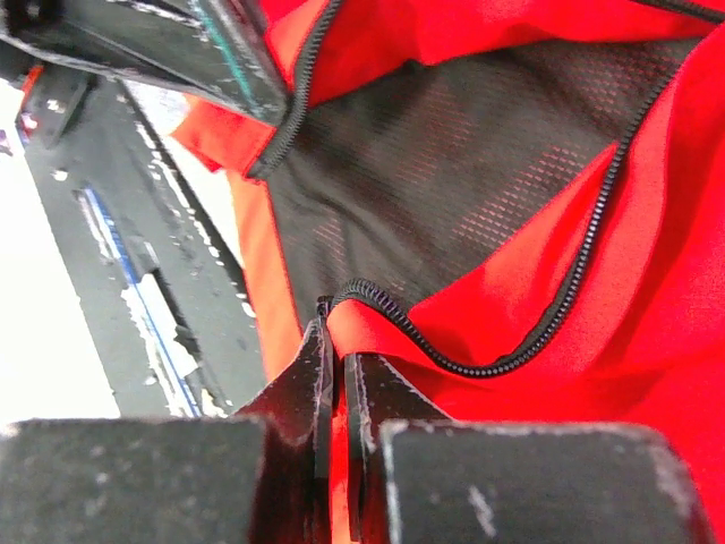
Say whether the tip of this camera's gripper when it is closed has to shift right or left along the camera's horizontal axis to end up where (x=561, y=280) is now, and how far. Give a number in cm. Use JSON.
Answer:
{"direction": "right", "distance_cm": 6.1}

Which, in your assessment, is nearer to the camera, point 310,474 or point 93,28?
point 310,474

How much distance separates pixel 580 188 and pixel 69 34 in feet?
0.499

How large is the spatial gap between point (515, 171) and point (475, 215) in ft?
0.066

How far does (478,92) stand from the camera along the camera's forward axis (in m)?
0.179

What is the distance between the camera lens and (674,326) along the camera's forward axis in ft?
0.432

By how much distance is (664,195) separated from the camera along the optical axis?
0.126 metres

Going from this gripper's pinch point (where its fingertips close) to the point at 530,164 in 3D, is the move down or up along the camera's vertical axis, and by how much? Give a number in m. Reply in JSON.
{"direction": "up", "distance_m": 0.053}

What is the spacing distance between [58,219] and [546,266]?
0.347 meters

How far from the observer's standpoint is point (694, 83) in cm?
13.0

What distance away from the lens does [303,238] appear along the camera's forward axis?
0.217 meters

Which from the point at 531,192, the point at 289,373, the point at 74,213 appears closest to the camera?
the point at 289,373

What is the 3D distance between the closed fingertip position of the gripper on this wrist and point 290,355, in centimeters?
7.2

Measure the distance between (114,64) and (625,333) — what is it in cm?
16.7

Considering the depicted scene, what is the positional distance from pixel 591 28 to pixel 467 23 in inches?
1.56

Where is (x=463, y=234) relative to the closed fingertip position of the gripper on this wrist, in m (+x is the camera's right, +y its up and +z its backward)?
(0.043, 0.031, -0.028)

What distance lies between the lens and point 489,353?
140 mm

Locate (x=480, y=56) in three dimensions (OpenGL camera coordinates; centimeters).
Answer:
(4.3, 7.9, -18.0)

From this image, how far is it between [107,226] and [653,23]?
303mm

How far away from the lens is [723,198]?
0.433 ft

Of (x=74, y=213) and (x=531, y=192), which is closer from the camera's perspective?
(x=531, y=192)

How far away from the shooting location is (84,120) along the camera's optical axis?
34.7 cm

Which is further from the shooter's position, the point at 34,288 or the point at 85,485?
the point at 34,288

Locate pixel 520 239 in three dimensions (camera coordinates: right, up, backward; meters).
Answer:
(0.045, 0.009, -0.142)

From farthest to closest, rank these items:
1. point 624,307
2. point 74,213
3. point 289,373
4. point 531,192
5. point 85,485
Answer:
point 74,213 > point 531,192 > point 624,307 > point 289,373 > point 85,485

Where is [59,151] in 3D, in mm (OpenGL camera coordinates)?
(-229, 91, -361)

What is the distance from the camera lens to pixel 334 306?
0.445ft
